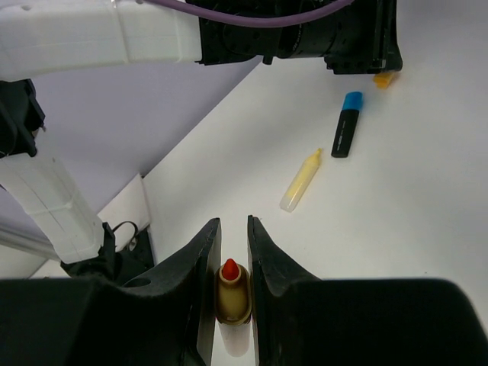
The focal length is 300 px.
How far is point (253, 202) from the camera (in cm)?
47.5
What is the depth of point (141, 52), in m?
0.264
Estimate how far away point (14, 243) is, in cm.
67.5
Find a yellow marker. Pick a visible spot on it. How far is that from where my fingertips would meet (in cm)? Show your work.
Where the fingertips would meet: pixel (234, 224), depth ≈ 14.9 cm
Yellow marker: pixel (297, 188), depth ≈ 42.5 cm
Forward = object depth - fingertip depth = 42.5 - 14.9 = 27.6 cm
Right of the fingertips ≈ 7.9 cm
Down from the fingertips ≈ -1.4 cm
Distance = √(forward² + right² + down²) = √(27.6² + 7.9² + (-1.4)²) = 28.7 cm
